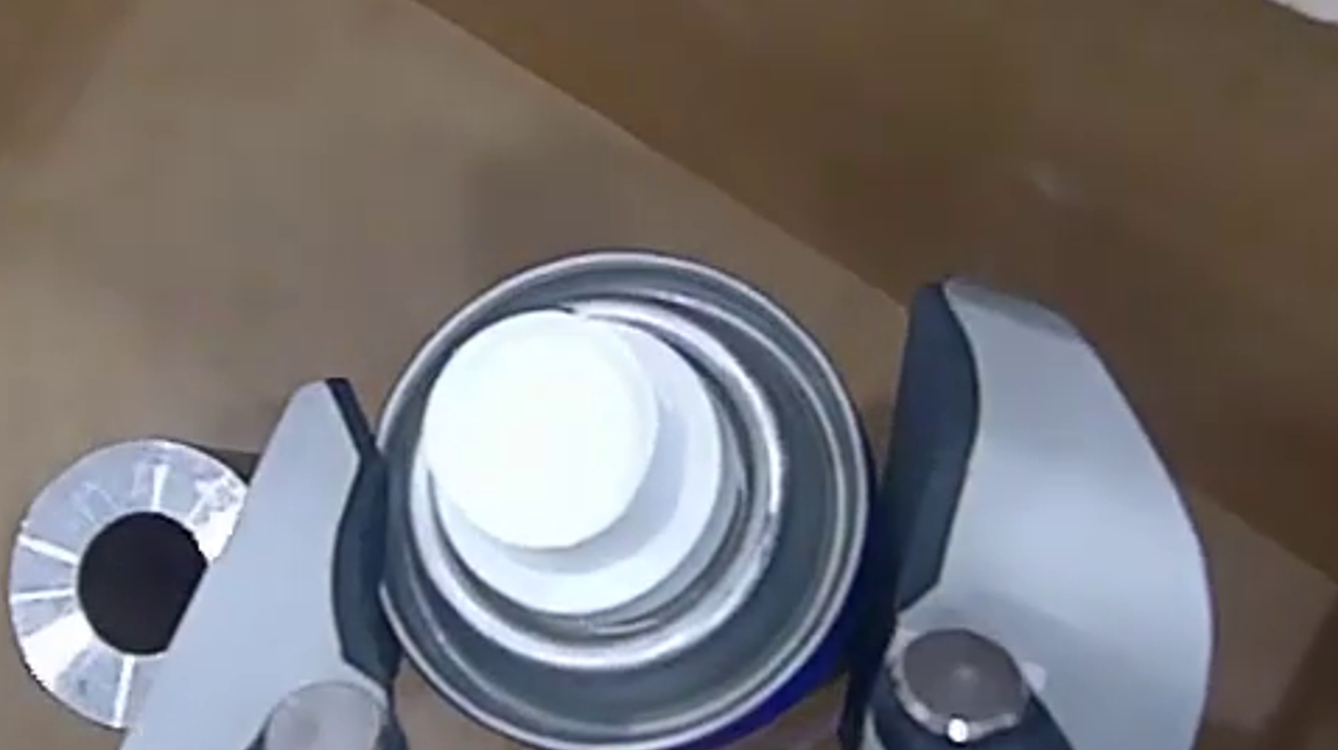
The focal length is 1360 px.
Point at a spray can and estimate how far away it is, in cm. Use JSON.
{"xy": [631, 471], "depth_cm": 8.8}
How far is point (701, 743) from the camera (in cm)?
9.5
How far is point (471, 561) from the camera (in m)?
0.094
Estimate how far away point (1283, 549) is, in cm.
20.7
